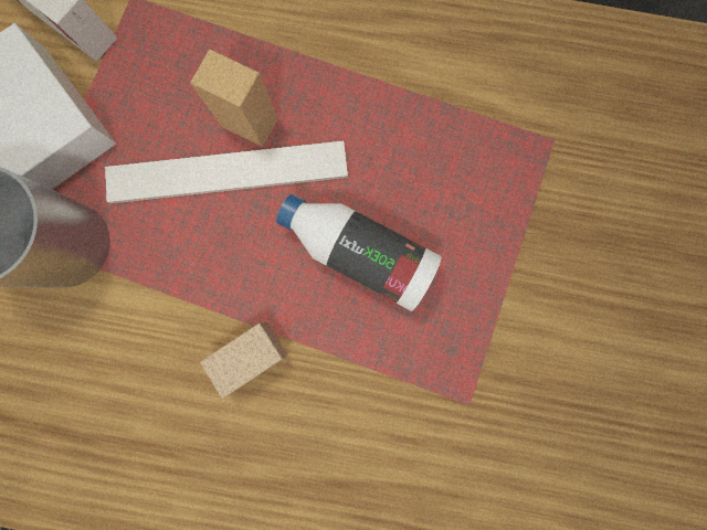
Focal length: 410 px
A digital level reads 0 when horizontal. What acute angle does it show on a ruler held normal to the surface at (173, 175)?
About 90 degrees
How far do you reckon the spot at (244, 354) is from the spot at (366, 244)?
About 139 mm
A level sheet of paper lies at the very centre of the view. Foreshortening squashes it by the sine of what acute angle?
About 84 degrees
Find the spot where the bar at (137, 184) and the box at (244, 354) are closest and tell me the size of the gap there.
About 129 mm
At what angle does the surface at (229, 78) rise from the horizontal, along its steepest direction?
About 0 degrees
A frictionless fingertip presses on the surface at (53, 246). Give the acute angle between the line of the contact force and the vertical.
About 88 degrees
